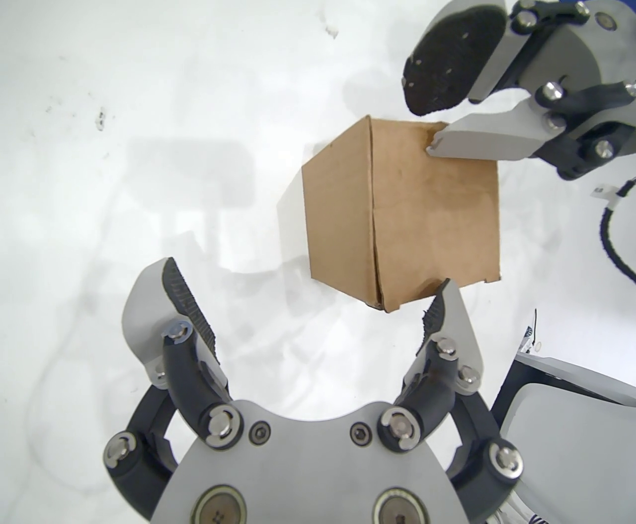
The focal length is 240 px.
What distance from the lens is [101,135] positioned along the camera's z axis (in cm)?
12.3

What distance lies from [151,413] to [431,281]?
123 mm

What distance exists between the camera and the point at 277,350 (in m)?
0.17

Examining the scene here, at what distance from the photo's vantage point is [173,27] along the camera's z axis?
127 millimetres

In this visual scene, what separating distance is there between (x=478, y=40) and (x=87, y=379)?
0.27 metres

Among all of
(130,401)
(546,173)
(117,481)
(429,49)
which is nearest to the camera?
(117,481)

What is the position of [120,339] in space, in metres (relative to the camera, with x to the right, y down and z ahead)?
(-0.114, 0.043, 0.138)

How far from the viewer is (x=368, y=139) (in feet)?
0.32

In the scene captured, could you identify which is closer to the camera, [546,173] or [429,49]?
[429,49]

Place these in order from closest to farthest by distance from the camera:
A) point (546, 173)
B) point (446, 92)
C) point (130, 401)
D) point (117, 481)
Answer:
point (117, 481) < point (446, 92) < point (130, 401) < point (546, 173)

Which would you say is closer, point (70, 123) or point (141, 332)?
point (141, 332)

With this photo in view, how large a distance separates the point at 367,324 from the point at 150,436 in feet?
0.53

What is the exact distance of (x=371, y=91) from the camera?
173 mm

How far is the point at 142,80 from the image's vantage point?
12.6 centimetres

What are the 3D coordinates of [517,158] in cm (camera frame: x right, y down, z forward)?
(9.5, -5.1, 10.3)

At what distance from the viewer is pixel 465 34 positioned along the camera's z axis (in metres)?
0.09

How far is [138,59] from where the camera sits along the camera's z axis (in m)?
0.12

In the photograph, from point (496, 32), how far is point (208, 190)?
162 millimetres

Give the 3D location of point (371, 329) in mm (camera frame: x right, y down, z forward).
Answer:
(52, 51, 199)

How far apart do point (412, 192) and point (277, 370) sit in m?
0.15

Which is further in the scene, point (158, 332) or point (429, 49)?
point (429, 49)

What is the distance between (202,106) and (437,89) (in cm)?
13.3

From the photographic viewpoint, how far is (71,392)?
0.13 m
